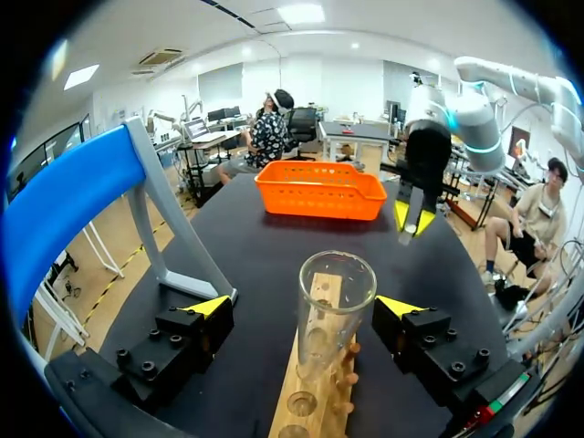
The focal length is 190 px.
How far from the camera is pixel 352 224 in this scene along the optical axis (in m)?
0.422

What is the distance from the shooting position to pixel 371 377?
0.557 feet

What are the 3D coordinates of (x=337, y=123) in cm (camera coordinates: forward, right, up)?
(224.7, 46.7, 137.3)

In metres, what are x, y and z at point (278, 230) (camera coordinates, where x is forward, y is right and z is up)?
(0.408, -0.048, -0.005)

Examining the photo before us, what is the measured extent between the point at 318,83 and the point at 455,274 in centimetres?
516.8

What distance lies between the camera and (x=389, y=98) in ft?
12.457

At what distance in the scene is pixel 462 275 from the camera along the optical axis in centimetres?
28.1

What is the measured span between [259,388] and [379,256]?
0.292 m

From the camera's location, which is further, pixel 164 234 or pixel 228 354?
pixel 164 234

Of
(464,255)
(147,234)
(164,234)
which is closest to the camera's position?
(147,234)

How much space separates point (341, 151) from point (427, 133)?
343.1 centimetres

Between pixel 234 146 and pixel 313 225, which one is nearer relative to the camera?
pixel 313 225

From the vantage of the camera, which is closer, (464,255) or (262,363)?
(262,363)

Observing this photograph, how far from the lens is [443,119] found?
9.18 inches

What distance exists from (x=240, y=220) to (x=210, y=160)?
105.18 inches

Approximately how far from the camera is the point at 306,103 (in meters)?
4.231

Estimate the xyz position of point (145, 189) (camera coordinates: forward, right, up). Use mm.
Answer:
(153, -165, 41)

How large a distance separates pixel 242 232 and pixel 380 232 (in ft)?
0.986

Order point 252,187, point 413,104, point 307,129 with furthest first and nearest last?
1. point 307,129
2. point 252,187
3. point 413,104

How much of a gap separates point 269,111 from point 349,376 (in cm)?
184.7

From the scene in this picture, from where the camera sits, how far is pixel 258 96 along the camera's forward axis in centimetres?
429.4

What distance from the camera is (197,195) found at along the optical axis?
211.6cm

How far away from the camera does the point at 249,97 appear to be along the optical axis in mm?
4324
